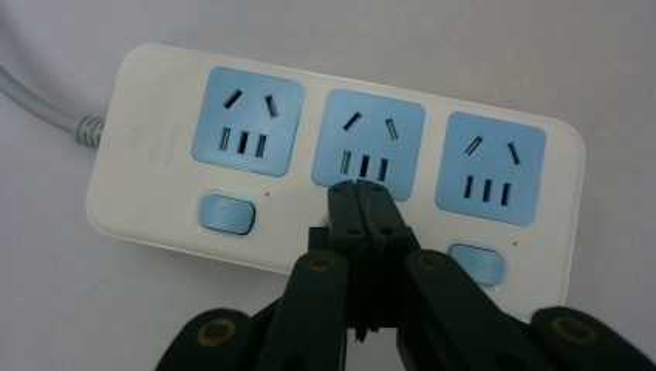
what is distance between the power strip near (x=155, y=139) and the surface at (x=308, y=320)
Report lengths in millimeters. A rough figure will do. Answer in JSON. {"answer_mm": 94}
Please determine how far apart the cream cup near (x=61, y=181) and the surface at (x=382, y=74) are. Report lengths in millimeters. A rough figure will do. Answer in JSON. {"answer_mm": null}
